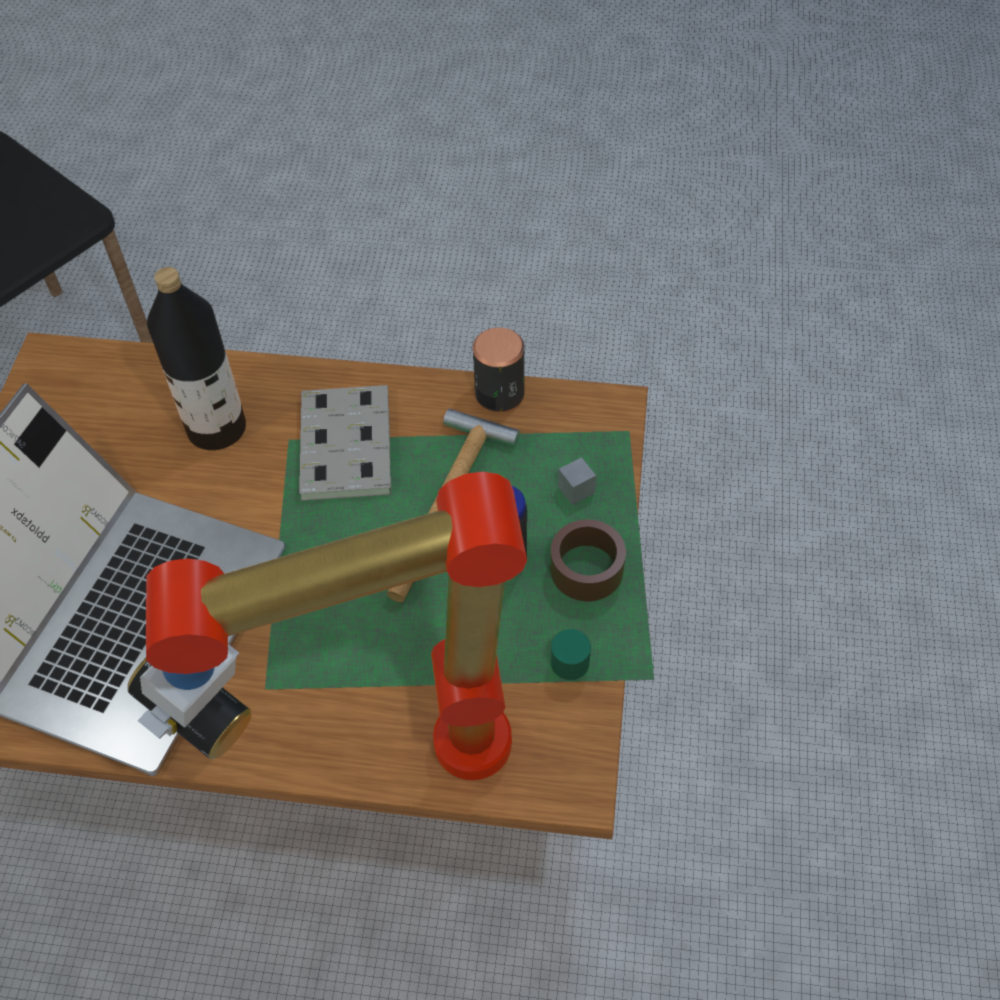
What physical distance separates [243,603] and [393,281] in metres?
1.918

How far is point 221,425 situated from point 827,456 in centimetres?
138.3

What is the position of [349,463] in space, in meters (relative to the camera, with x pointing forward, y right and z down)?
(1.768, -0.214, -0.052)

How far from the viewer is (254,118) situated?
3276 mm

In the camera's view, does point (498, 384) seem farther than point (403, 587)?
Yes

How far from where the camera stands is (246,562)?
168.4 centimetres

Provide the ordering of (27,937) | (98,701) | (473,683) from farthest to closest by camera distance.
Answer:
(27,937), (98,701), (473,683)

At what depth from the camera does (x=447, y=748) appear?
1503 mm

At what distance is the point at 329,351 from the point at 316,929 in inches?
50.51

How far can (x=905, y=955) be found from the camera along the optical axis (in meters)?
2.048

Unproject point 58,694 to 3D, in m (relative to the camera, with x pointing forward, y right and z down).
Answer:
(1.576, -0.559, 0.246)

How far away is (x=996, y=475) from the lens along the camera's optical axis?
259.0 centimetres

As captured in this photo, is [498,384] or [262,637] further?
[498,384]

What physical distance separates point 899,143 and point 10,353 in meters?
2.236

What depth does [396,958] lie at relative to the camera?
2.058m

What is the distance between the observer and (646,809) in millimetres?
2196

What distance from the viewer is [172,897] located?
2121 millimetres
